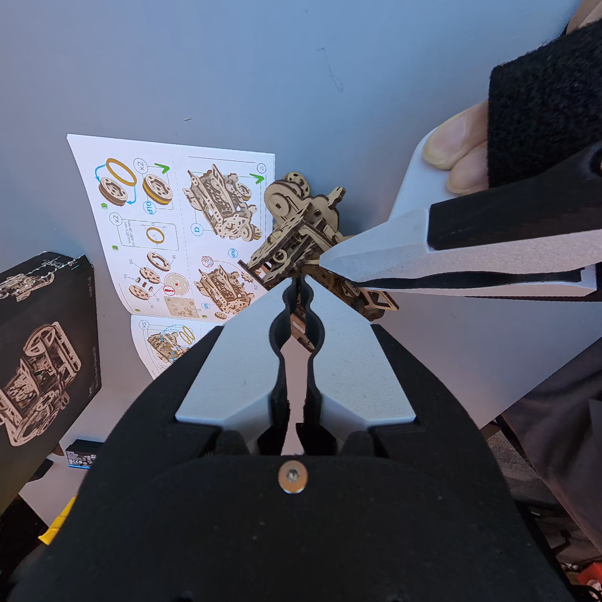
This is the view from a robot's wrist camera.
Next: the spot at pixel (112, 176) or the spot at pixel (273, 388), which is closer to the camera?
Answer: The spot at pixel (273, 388).
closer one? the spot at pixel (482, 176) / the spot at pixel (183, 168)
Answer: The spot at pixel (482, 176).
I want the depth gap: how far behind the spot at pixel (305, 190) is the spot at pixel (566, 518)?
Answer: 186.8 cm.
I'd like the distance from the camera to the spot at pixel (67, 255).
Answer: 22.1 cm.
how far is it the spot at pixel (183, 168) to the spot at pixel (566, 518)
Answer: 342.2 cm.
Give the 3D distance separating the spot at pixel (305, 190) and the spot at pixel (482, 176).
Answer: 10.2 cm.
